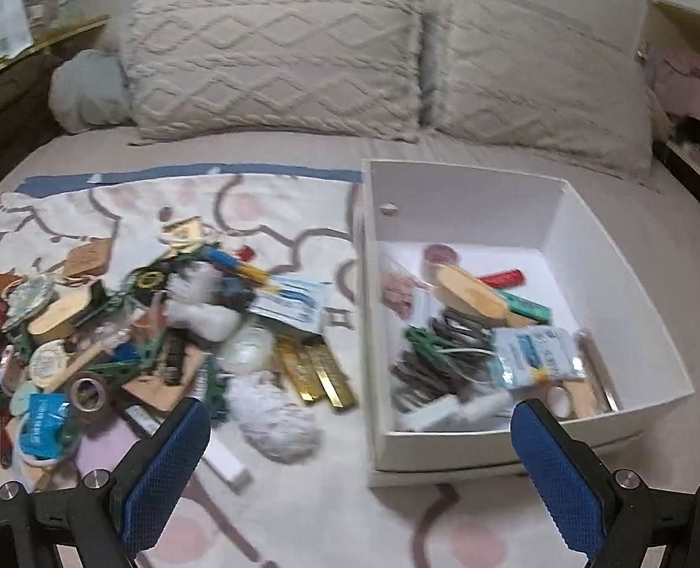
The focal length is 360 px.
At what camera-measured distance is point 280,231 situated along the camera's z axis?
0.456 metres

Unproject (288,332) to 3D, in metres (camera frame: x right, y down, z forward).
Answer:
(-0.057, 0.045, 0.334)

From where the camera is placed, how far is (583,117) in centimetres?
69.4

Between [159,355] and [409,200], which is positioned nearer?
[159,355]

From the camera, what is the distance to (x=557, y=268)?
42.1 cm

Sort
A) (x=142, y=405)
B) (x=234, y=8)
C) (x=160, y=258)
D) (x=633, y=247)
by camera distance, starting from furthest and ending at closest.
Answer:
1. (x=234, y=8)
2. (x=633, y=247)
3. (x=160, y=258)
4. (x=142, y=405)

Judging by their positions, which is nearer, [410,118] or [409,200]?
[409,200]

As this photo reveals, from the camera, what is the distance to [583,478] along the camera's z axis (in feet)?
0.203

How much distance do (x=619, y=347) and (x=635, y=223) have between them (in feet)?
1.560

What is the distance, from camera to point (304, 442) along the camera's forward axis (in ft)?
0.853

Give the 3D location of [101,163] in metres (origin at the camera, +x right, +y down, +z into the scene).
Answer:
(-0.548, -0.269, 0.635)

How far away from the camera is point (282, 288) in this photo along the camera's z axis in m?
0.379

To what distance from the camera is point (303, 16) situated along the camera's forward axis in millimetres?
604

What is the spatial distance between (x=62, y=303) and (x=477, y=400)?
45.8cm

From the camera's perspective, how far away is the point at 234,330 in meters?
0.319

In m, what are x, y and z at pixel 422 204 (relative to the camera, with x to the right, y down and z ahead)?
(0.086, -0.097, 0.428)

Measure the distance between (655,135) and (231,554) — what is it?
4.694ft

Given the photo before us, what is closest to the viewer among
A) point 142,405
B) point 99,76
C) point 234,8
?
point 142,405

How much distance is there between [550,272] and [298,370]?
1.149ft

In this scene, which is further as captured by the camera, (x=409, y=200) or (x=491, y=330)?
(x=409, y=200)

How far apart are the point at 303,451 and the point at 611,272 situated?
0.347 m

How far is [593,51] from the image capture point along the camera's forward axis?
0.647 meters

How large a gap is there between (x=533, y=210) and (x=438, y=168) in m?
0.143
